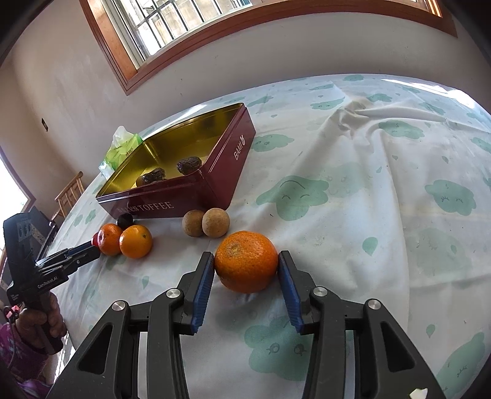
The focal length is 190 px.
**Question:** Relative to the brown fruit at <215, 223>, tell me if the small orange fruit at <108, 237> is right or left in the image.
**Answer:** left

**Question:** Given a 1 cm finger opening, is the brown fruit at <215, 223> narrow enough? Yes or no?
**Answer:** no

